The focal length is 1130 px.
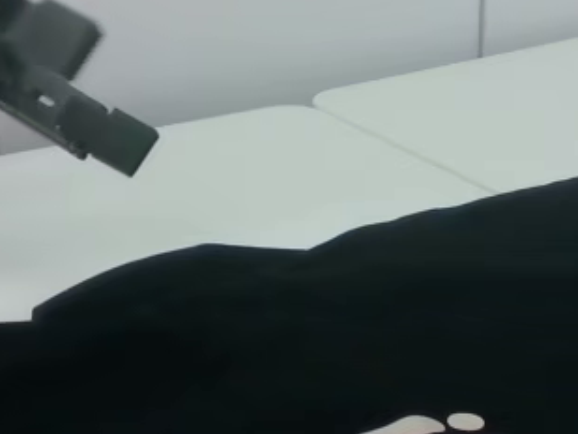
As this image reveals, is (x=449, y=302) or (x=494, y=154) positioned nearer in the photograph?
(x=449, y=302)

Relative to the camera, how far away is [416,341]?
480 mm

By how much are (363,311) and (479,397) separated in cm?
8.6

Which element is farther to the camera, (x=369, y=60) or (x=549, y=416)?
(x=369, y=60)

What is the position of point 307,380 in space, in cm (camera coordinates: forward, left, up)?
(45.3, -0.7, -6.6)

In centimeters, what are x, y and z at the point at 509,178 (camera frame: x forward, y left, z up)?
(66.5, -13.0, 2.3)

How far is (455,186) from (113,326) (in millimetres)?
250

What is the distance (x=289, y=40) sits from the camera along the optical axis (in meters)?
0.87

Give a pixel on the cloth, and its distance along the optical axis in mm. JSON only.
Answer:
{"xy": [212, 373], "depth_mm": 460}

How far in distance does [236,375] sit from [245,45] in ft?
1.45

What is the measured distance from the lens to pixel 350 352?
474mm

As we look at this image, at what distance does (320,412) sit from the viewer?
1.416 feet

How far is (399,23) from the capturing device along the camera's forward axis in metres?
0.90

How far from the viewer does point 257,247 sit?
58.0 centimetres

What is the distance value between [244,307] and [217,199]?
0.16 meters

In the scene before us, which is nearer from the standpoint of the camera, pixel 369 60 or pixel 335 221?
pixel 335 221

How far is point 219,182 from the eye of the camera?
689 mm

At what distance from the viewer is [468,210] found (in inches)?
23.98
